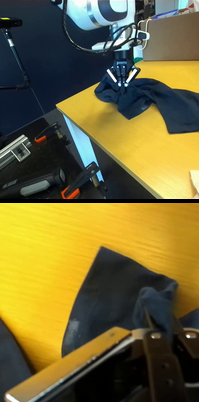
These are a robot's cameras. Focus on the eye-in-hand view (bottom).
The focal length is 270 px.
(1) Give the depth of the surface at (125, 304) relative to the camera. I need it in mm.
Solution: 254 millimeters or so.
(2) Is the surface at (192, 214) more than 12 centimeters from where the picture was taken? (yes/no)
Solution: Yes
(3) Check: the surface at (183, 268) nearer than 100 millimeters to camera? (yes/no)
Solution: No
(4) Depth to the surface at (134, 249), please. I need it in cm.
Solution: It's about 25.4 centimeters away.
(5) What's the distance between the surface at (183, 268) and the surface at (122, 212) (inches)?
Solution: The distance is about 3.1 inches.
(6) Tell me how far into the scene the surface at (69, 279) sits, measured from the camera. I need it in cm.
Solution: Its depth is about 26.2 centimeters.
